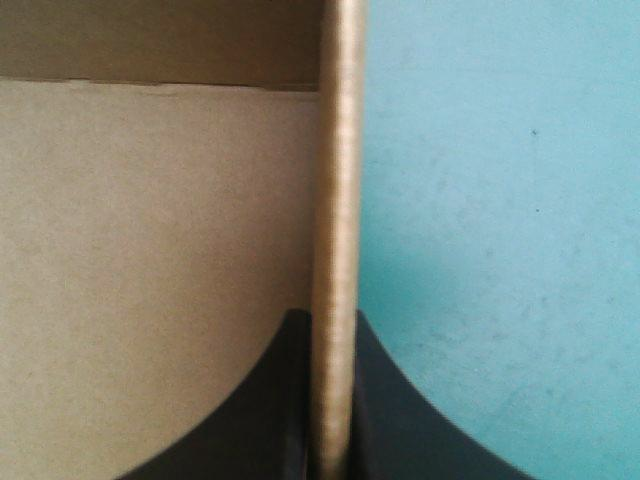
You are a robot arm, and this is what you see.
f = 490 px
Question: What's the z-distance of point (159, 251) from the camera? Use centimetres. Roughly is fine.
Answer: 16 cm

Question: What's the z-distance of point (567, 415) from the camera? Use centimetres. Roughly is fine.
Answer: 16 cm

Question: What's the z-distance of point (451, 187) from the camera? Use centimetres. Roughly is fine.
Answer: 16 cm

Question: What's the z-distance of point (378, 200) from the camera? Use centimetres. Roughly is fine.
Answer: 16 cm

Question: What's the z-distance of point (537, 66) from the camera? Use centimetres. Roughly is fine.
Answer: 15 cm

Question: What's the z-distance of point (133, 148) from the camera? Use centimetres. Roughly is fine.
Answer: 15 cm

